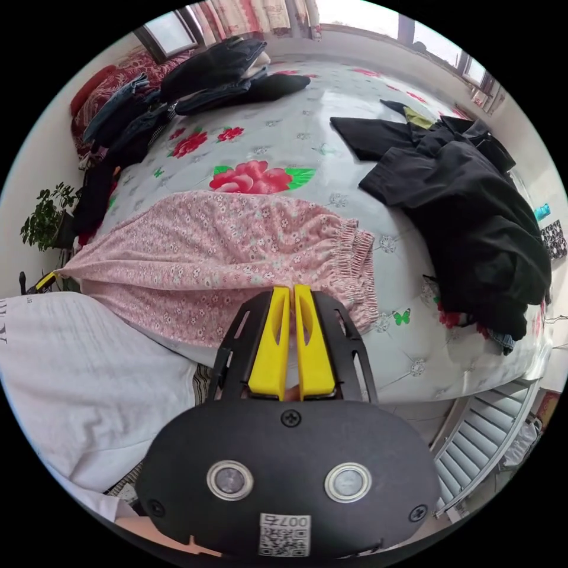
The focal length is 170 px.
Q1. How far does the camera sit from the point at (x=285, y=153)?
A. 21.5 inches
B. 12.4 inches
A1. B

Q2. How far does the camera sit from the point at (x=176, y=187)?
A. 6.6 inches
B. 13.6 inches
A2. B

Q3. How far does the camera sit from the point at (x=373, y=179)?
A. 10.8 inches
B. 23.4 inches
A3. A

